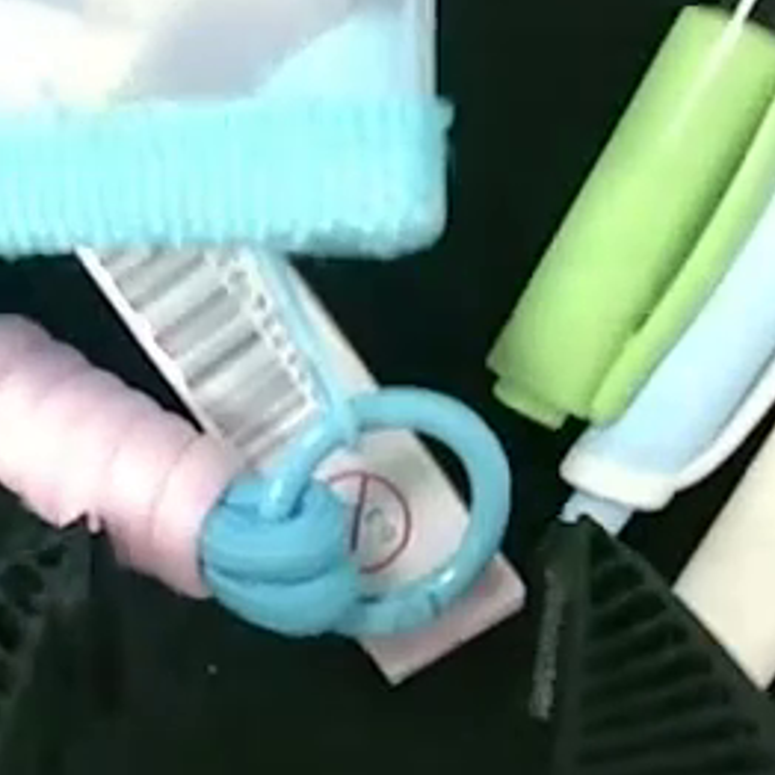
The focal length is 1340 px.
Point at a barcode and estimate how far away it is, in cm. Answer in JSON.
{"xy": [202, 312], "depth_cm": 12.9}
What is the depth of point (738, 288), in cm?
12.4
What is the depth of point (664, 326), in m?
0.125
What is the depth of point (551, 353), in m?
0.127
